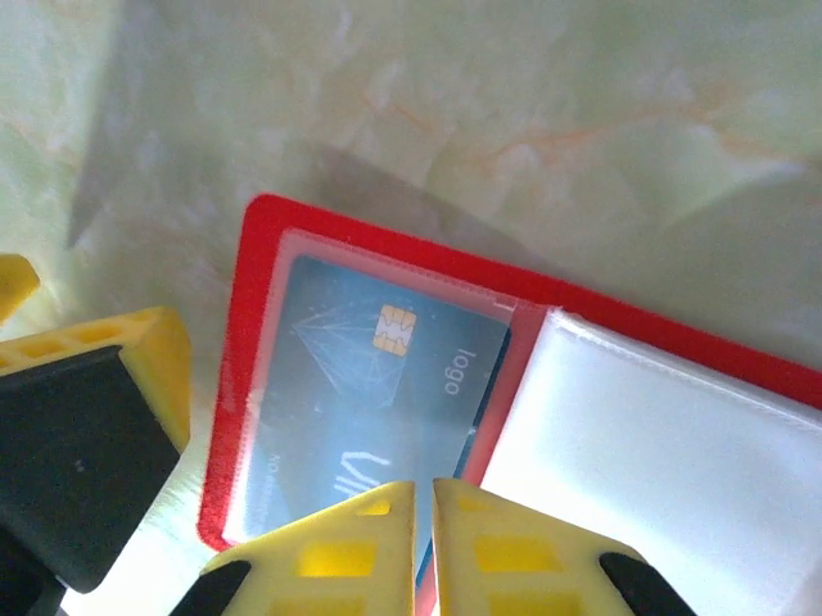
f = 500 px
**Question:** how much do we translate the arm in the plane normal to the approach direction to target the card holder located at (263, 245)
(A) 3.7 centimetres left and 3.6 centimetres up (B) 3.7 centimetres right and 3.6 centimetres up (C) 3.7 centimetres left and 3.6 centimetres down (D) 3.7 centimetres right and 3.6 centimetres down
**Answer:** A

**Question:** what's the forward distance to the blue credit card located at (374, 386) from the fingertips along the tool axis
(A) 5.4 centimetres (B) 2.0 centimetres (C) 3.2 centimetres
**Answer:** C

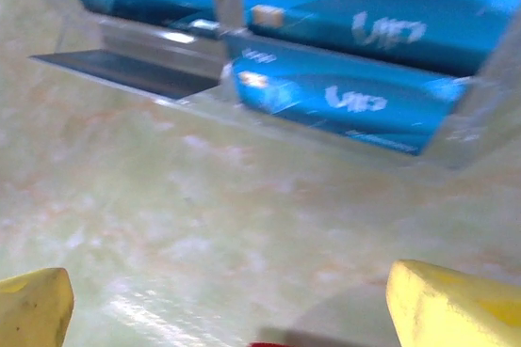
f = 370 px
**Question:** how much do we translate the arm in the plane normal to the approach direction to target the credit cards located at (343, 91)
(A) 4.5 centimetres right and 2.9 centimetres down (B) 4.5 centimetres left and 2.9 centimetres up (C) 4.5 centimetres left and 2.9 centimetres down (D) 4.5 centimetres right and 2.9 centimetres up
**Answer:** D

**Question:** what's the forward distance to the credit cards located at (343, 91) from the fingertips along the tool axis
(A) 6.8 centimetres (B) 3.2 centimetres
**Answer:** A

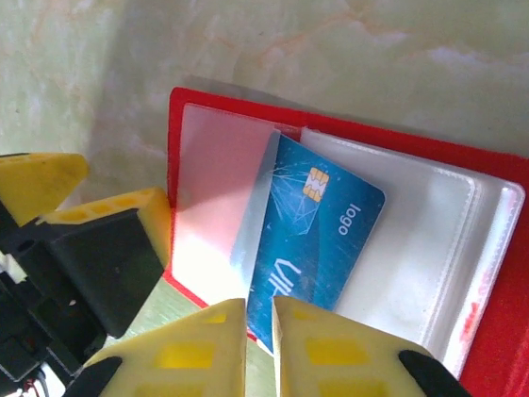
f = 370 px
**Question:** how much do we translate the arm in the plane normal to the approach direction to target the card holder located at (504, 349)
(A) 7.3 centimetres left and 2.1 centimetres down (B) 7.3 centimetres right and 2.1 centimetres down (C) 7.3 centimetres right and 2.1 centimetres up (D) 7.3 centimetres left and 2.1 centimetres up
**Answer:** B

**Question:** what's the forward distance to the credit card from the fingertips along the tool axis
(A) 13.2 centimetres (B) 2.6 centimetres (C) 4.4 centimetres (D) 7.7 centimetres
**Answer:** C

